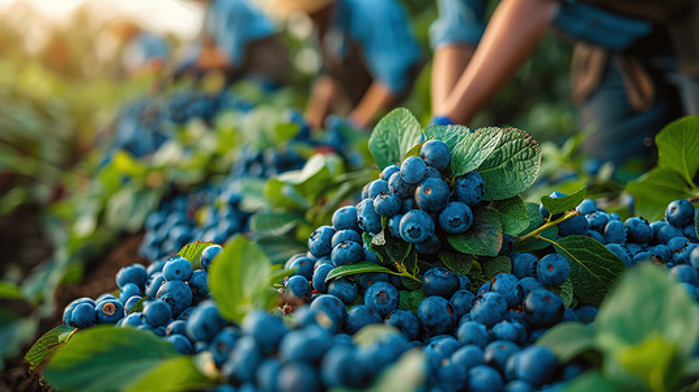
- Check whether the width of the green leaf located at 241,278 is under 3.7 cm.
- yes
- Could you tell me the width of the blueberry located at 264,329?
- Something like 1.6 cm.
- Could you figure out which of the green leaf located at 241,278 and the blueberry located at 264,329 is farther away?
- The green leaf is farther.
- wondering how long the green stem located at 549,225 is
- It's 3.4 cm long.
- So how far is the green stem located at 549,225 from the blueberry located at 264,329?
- It comes to 16.6 cm.
